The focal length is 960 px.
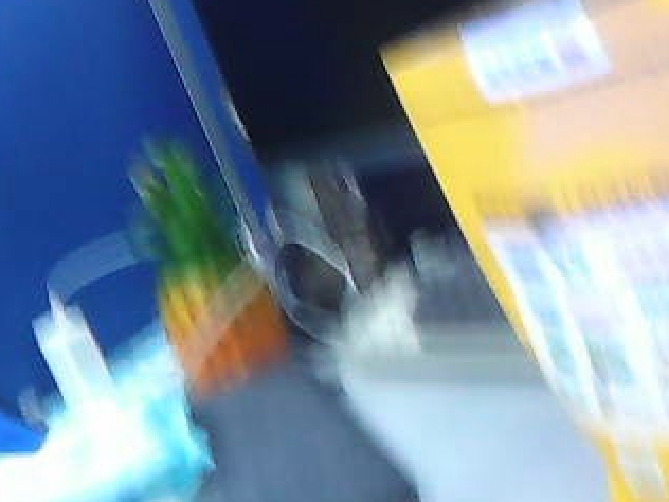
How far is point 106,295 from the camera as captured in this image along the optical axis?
935 mm

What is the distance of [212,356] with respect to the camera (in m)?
0.806

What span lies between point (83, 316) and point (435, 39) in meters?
0.458

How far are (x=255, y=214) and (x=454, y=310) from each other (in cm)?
35.4

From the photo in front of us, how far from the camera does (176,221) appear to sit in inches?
31.16

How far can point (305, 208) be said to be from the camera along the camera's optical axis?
33.07 inches

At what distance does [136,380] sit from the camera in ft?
2.883

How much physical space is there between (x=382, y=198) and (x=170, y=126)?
270 millimetres

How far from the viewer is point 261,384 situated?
777 mm

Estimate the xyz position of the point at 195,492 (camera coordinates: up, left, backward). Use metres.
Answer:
(-0.162, 0.093, -0.646)

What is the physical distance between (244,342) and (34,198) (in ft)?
0.830

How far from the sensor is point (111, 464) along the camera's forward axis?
2.117 feet

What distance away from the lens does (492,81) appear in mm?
342

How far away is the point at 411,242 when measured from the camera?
2.838 feet

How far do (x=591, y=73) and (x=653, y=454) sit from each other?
156mm

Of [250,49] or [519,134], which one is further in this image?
[250,49]

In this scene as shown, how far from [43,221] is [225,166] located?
0.220 meters

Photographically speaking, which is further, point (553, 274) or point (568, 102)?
point (553, 274)

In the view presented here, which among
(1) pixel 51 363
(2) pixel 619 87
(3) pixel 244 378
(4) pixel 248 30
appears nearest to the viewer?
(2) pixel 619 87

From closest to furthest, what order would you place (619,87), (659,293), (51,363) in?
1. (619,87)
2. (659,293)
3. (51,363)

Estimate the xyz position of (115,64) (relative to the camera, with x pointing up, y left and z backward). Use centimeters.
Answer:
(18.7, 22.0, -95.7)

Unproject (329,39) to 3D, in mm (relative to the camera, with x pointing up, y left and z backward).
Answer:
(153, 4, -695)

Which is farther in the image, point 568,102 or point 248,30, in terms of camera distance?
point 248,30
